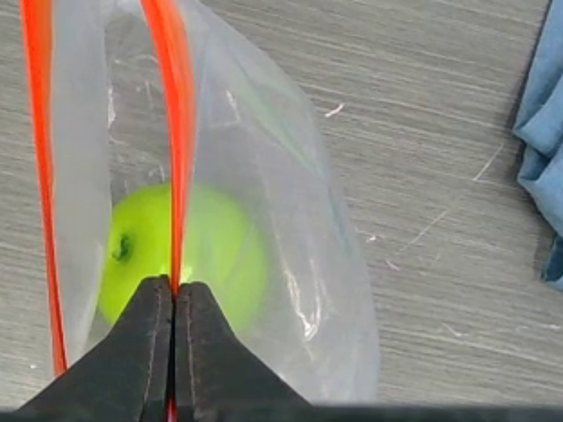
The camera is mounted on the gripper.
**Question:** What's the camera's distance to the zip-top bag @ <295, 219>?
**Answer:** That's 40.4 cm.

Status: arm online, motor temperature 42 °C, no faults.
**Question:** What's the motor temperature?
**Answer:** 42 °C

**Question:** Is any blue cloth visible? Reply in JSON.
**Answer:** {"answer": "yes"}

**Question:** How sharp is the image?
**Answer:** Somewhat soft, with some blur

**Question:** Give the depth of the spot at <491, 307> relative to the camera.
**Answer:** It's 40.8 cm away.

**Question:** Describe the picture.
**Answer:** A gripper is at the red-edged opening of a translucent plastic bag holding a green, apple-like fruit, on a grey wood-grain surface with blue fabric at the right.

